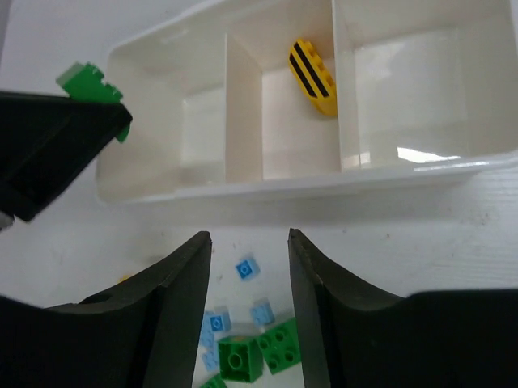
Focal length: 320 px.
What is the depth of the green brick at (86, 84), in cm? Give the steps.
Actual size ≈ 2.9 cm
Edge pixels: (70, 68), (103, 102)
Size in pixels = √((103 − 70)² + (102 − 68)²) = 47 px
Distance from the camera = focal length × actual size ÷ size in pixels = 320 × 2.9 ÷ 47 = 19.7 cm
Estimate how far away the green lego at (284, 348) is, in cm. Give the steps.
Actual size ≈ 3.1 cm
Edge pixels: (274, 327), (292, 365)
Size in pixels = √((292 − 274)² + (365 − 327)²) = 42 px
Distance from the camera = focal length × actual size ÷ size in pixels = 320 × 3.1 ÷ 42 = 23.6 cm
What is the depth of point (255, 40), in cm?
26.1
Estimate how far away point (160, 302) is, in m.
0.08
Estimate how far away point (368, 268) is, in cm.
24.4
